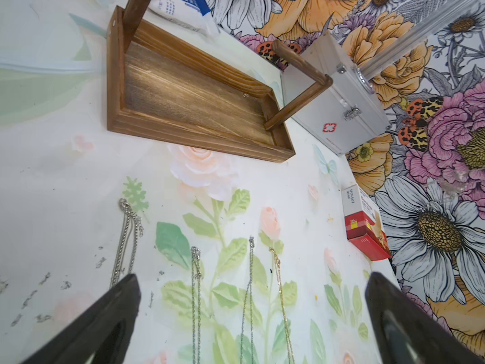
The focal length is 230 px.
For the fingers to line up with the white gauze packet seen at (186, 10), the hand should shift 12 centimetres left.
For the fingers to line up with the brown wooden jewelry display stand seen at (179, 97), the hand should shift 11 centimetres left.
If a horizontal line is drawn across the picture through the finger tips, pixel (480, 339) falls below it.
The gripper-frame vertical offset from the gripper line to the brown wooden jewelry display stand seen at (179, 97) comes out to 1 centimetre up.
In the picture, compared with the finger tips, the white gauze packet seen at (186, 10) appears higher.
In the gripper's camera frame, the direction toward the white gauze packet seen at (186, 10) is up.
